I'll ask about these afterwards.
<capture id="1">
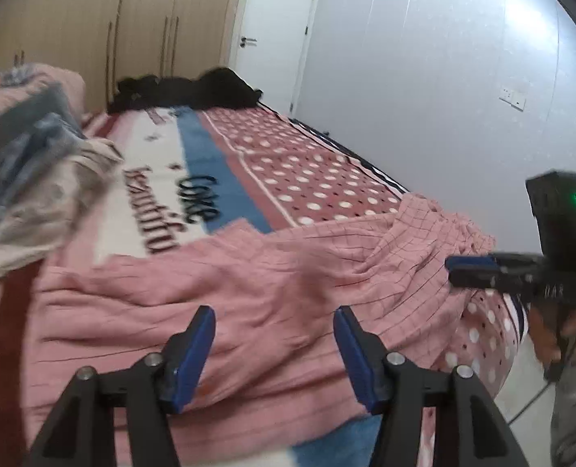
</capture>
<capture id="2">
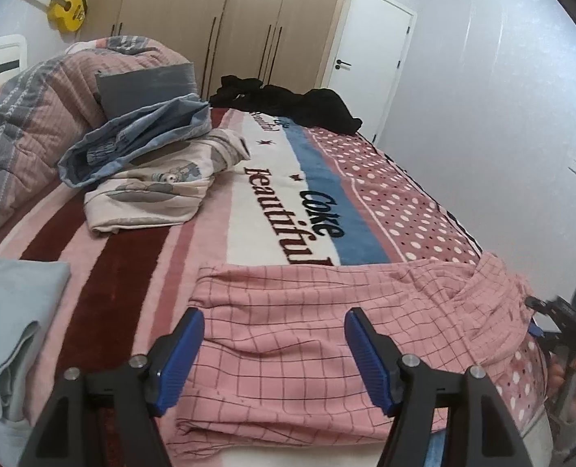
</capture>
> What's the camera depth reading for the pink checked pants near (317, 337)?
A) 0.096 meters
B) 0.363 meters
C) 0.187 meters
C) 0.187 meters
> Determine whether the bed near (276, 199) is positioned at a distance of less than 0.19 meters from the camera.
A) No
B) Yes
A) No
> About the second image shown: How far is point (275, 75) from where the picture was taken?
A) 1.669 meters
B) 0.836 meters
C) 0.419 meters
A) 1.669 meters
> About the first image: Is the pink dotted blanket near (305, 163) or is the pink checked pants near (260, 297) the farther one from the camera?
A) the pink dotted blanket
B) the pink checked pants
A) the pink dotted blanket
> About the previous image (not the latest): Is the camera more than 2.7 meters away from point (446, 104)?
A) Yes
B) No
B) No
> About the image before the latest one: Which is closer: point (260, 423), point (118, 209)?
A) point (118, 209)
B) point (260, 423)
B) point (260, 423)
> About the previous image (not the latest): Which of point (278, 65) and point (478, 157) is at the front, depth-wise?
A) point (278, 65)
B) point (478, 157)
B) point (478, 157)
